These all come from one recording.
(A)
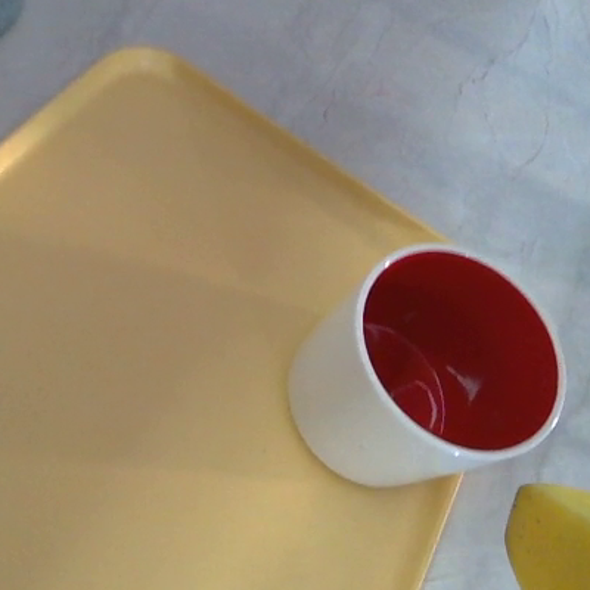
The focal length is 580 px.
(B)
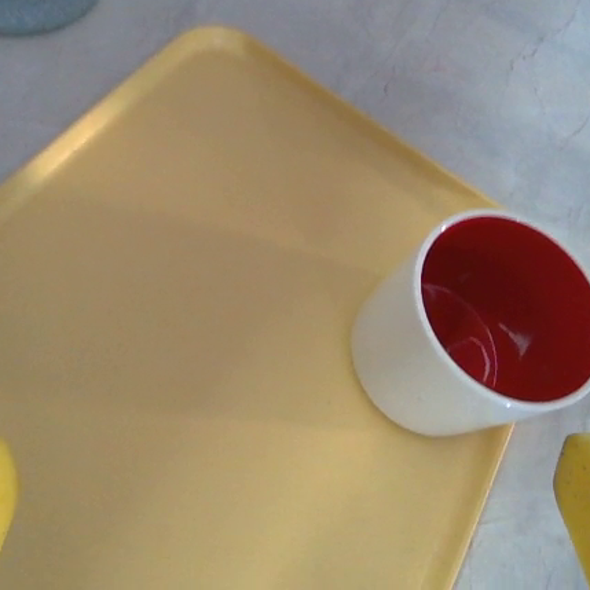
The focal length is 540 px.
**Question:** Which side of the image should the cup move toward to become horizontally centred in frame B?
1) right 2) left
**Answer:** 2)

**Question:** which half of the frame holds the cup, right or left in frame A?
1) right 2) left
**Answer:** 1)

